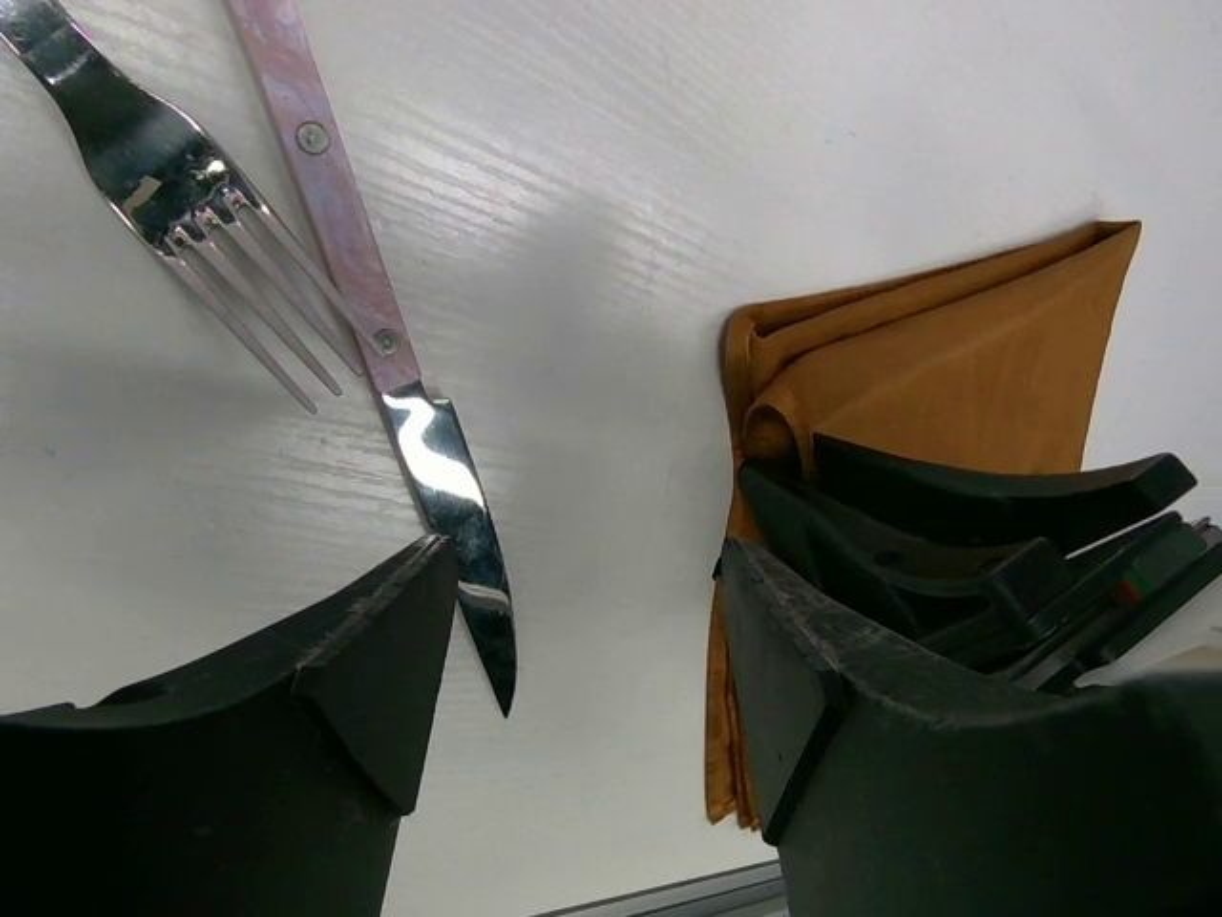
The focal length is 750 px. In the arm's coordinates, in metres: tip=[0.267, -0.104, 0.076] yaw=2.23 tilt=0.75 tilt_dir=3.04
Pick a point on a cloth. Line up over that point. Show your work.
Cloth: at (965, 363)
Spot straight below the gripper: (457, 450)
Offset right in the image ≈ 0.222 m
Offset up in the image ≈ -0.005 m (as if seen from straight overhead; perspective puts the point's pixel above the landing spot)
Image right, in the arm's axes = (cos(yaw), sin(yaw)) = (cos(2.23), sin(2.23)) = (-0.612, 0.790)
Image up, in the arm's axes = (-sin(yaw), cos(yaw)) = (-0.790, -0.612)
Move = offset right × image right + offset up × image up = 0.222 × (-0.612, 0.790) + (-0.005) × (-0.790, -0.612) = (-0.132, 0.178) m
Goal = tip + move = (0.267, -0.104) + (-0.132, 0.178) = (0.135, 0.074) m
Distance to move = √((-0.132)² + 0.178²) = 0.222 m
Already lined up (within 0.02 m)? 0.222 ≥ 0.02, so no
